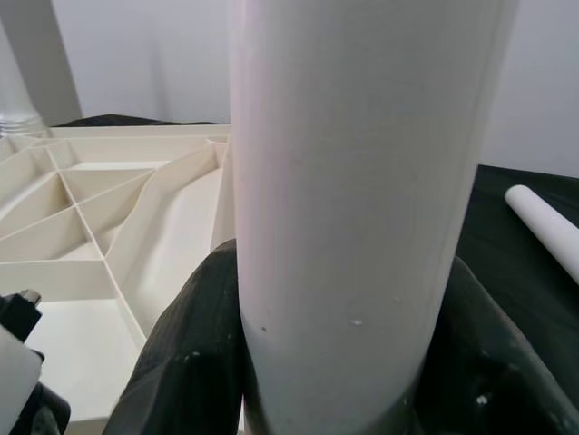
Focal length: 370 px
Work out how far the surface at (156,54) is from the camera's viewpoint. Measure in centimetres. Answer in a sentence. The surface at (156,54) appears at a camera distance of 57.1 centimetres.
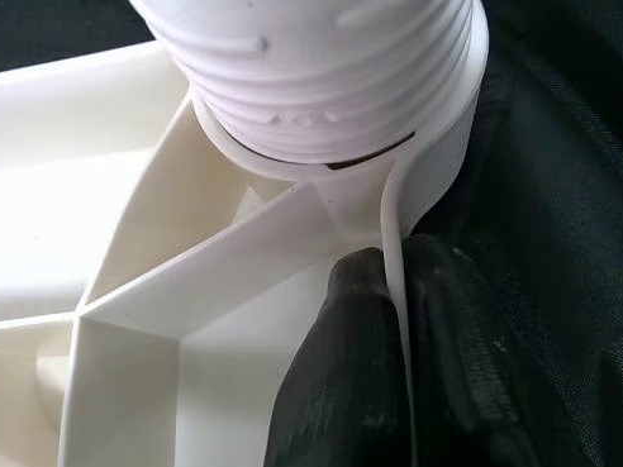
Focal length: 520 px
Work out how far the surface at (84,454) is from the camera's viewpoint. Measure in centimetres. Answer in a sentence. The surface at (84,454) appears at a camera distance of 10.3 centimetres.
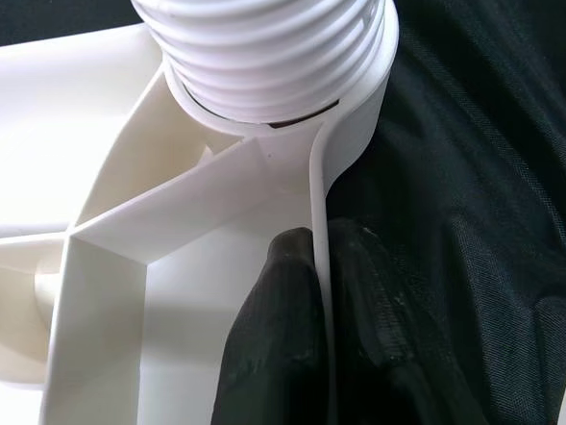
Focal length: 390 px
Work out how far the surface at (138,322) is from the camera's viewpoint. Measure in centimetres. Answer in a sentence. The surface at (138,322) appears at a camera distance of 12.9 centimetres.
